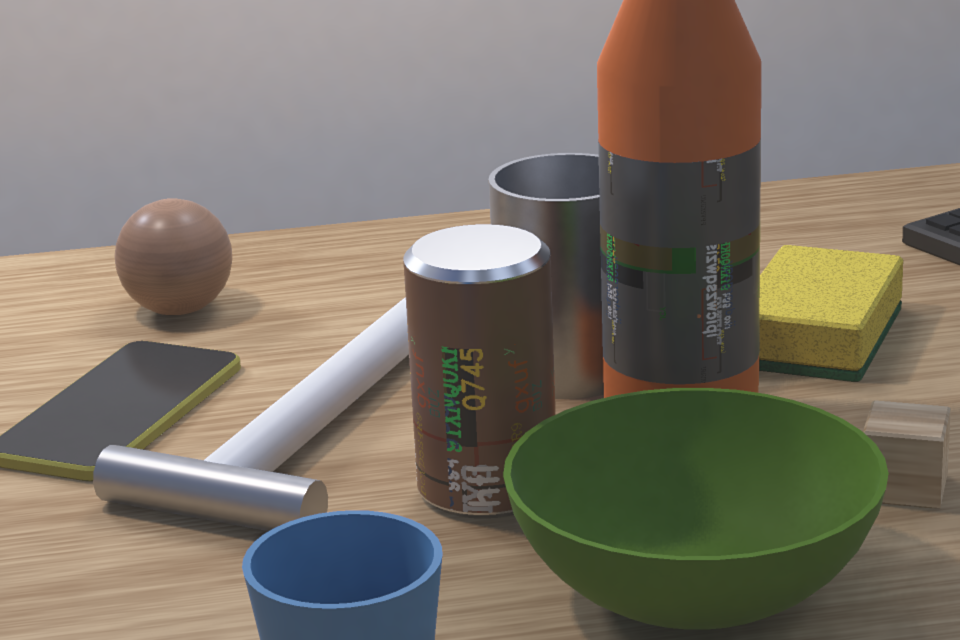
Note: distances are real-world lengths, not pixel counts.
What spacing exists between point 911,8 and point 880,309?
1.521 ft

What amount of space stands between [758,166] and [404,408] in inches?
8.96

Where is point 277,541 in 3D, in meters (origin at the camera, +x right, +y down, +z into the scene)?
(-0.075, 0.082, 0.777)

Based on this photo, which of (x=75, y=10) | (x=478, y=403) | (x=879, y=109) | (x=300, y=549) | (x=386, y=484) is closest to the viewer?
(x=300, y=549)

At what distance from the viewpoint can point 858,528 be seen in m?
0.82

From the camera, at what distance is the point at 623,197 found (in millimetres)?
964

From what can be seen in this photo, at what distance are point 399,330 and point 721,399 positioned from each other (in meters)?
0.23

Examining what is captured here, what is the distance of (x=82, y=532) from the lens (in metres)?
0.96

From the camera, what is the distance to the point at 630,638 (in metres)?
0.85

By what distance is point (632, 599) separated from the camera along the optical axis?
0.82 metres

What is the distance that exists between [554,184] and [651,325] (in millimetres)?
152

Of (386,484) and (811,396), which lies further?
(811,396)

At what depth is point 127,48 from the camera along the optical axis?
4.646ft

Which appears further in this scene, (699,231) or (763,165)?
(763,165)

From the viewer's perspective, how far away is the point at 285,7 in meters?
1.42

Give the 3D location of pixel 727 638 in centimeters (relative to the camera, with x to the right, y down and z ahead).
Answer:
(10.1, 13.0, 85.1)

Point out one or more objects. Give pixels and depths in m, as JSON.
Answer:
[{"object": "bowl", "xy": [695, 502], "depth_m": 0.935}, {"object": "ball", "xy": [173, 256], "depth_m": 1.162}]

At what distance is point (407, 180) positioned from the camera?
58.46 inches
